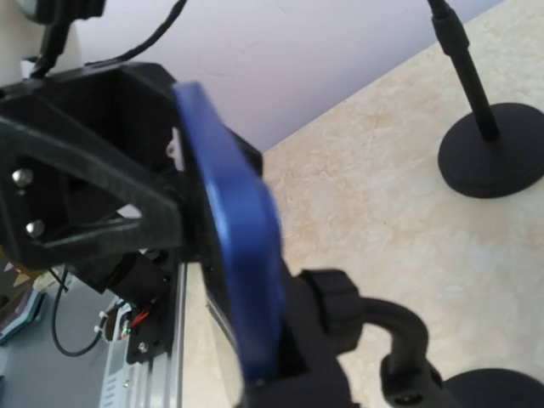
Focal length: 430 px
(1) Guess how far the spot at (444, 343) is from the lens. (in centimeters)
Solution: 29.5
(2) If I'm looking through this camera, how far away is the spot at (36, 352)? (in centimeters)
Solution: 66.2
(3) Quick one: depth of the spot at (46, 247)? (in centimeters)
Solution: 15.1
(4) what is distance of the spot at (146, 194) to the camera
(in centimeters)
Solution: 12.8
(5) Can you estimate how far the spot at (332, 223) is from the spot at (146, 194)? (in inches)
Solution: 13.5
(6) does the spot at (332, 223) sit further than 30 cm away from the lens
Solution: Yep.
